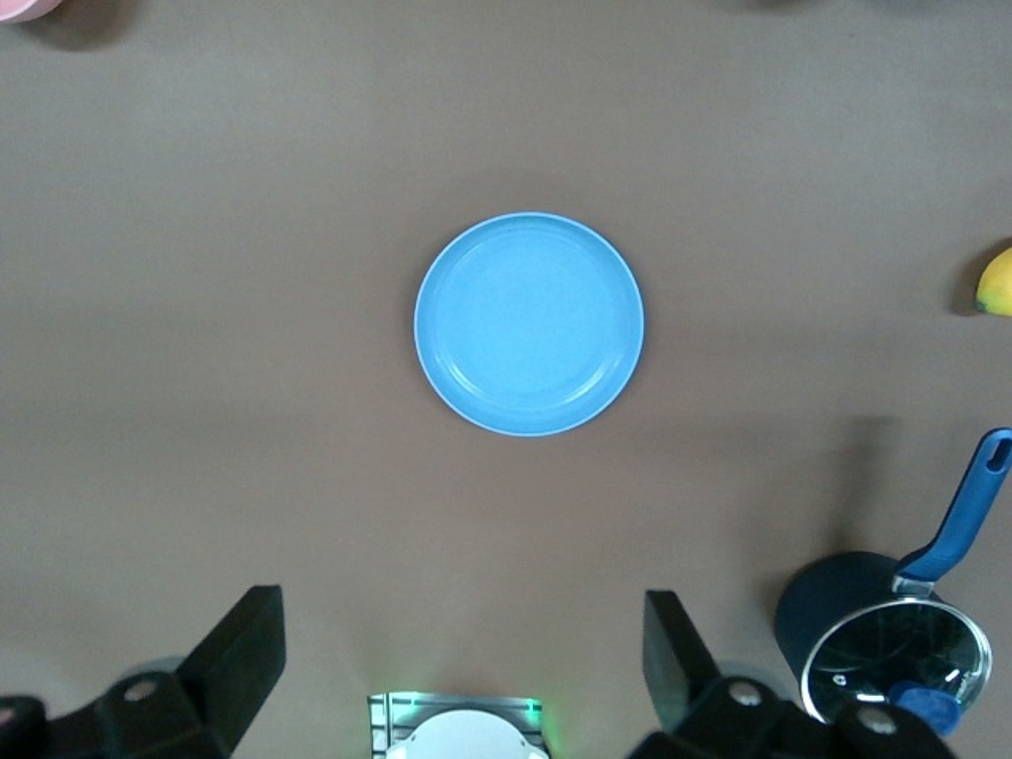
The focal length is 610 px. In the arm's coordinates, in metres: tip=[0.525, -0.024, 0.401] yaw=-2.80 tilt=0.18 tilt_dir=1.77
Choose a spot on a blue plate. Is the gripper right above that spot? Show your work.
Blue plate: at (528, 312)
Spot straight below the gripper: (504, 321)
Gap right in the image ~ 0.023 m
Gap up in the image ~ 0.008 m
Image right, in the arm's axes = (cos(yaw), sin(yaw)) = (cos(-2.80), sin(-2.80)) = (-0.942, -0.335)
Image up, in the arm's axes = (-sin(yaw), cos(yaw)) = (0.335, -0.942)
Move = gap right * image right + gap up * image up = 0.023 * (-0.942, -0.335) + 0.008 * (0.335, -0.942) = (-0.019, -0.015) m
Target = tip + move = (0.525, -0.024) + (-0.019, -0.015) = (0.506, -0.039) m
Length of the move = sqrt((-0.019)**2 + (-0.015)**2) = 0.024 m
Lined up (within 0.02 m)? 0.024 >= 0.02, so no
